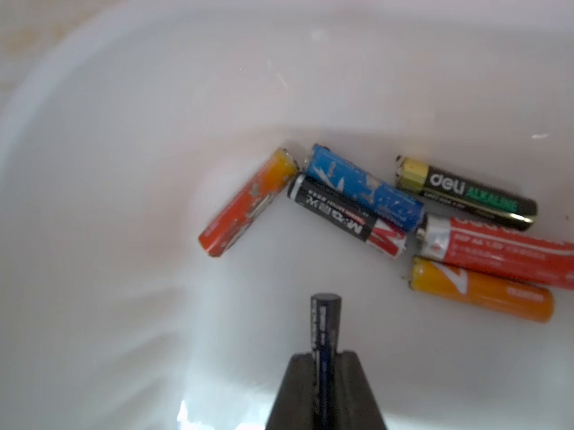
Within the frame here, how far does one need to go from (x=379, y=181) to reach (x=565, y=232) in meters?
0.07

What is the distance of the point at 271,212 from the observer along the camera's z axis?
0.12 metres

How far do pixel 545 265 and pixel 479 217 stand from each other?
0.072 ft

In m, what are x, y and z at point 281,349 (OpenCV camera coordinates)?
(-0.001, 0.046, 0.115)

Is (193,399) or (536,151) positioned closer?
(536,151)

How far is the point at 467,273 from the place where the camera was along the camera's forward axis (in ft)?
0.30

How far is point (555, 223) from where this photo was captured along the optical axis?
0.307 ft

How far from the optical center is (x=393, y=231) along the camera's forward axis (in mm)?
96

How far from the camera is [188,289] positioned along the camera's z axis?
0.400 ft

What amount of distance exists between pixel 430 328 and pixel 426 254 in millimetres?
27

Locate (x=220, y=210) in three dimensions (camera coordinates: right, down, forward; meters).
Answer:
(-0.024, -0.002, 0.118)

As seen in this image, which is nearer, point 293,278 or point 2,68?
point 293,278

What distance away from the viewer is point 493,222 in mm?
93

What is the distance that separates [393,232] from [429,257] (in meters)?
0.01

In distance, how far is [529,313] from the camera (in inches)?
3.47

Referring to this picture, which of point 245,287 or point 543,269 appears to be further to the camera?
point 245,287

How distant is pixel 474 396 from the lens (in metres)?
0.10

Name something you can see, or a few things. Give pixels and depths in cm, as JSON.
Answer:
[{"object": "dark battery", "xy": [325, 323], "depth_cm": 9.3}]
